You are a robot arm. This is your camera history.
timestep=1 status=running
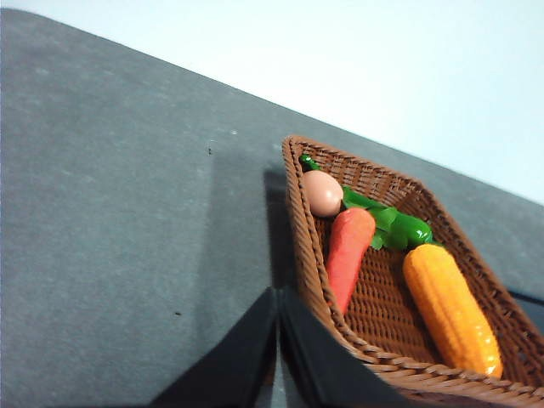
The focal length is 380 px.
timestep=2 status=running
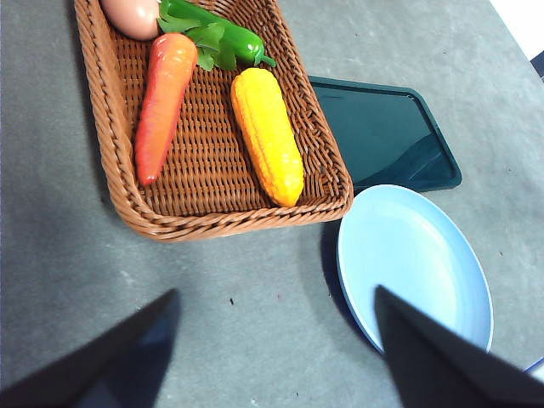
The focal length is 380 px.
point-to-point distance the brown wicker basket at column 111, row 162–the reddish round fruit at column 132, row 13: 17.0 cm.
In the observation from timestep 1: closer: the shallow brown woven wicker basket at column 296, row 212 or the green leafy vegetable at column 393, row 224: The shallow brown woven wicker basket.
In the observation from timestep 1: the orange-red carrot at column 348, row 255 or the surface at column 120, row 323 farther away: The orange-red carrot at column 348, row 255.
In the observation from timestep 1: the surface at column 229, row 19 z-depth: 65.4 cm.
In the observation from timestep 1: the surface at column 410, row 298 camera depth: 36.6 cm.
